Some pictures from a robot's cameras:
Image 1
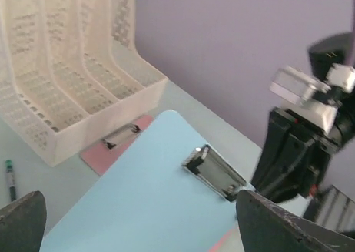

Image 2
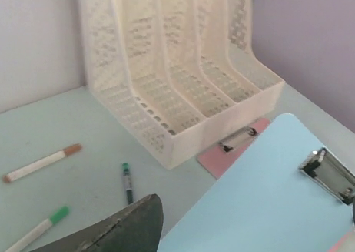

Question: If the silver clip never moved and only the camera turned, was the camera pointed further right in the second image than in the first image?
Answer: No

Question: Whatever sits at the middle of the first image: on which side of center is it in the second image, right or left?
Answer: Right

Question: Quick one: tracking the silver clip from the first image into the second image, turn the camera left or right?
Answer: Right

